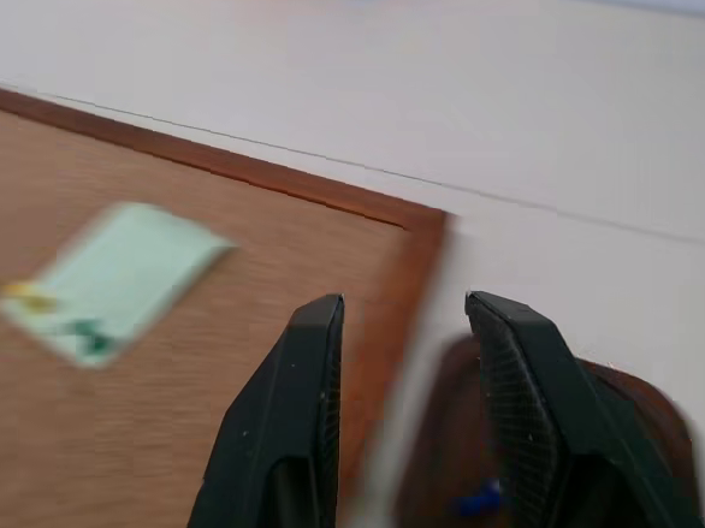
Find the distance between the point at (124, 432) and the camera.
Roughly 14.4 centimetres from the viewpoint.
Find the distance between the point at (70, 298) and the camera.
Roughly 17.8 centimetres from the viewpoint.
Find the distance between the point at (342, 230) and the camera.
Roughly 21.3 centimetres from the viewpoint.
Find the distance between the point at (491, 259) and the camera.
Roughly 21.9 centimetres from the viewpoint.
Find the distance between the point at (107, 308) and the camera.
Roughly 17.6 centimetres from the viewpoint.
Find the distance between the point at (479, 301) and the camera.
Roughly 9.4 centimetres from the viewpoint.
